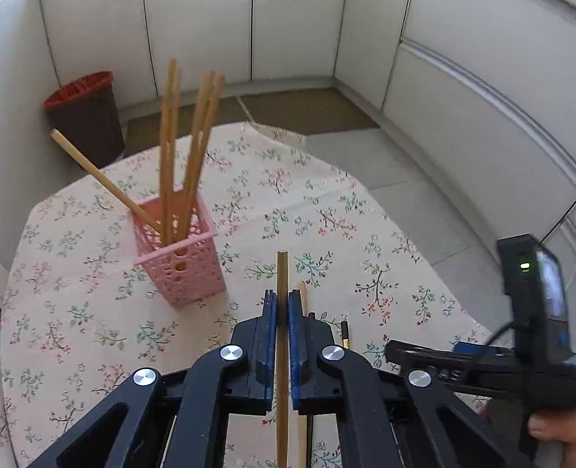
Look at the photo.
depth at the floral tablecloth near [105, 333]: 253 mm.
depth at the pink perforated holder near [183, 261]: 236 mm.
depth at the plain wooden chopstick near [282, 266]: 132 mm.
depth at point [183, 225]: 254 mm.
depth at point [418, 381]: 62 mm.
